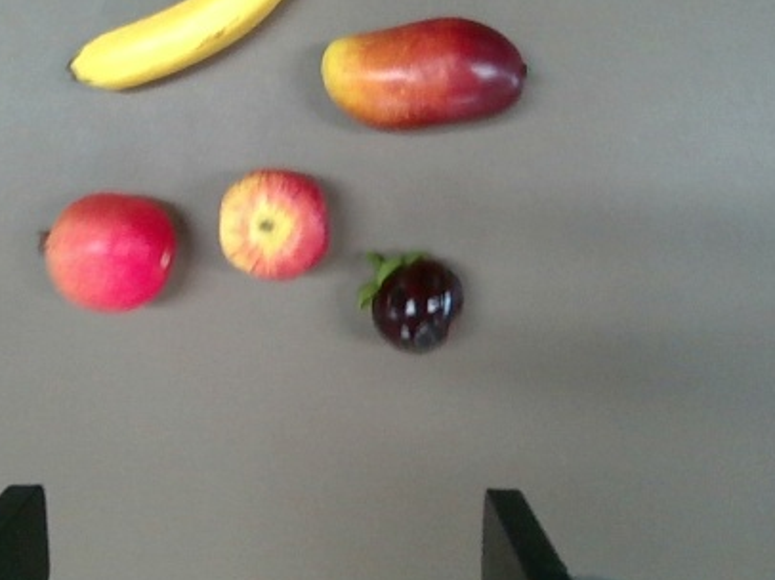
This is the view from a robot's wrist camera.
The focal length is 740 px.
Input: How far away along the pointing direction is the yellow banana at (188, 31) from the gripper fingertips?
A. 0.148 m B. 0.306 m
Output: B. 0.306 m
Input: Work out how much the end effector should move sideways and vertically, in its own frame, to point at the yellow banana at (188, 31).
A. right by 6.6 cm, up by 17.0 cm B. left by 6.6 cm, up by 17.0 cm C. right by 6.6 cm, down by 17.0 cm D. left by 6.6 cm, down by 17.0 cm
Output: B. left by 6.6 cm, up by 17.0 cm
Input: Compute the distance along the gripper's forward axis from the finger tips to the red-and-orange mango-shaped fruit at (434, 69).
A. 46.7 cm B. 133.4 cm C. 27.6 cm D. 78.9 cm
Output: C. 27.6 cm
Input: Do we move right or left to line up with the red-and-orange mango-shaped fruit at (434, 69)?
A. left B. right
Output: B. right
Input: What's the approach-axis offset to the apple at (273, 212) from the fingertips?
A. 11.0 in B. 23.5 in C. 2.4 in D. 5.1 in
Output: A. 11.0 in
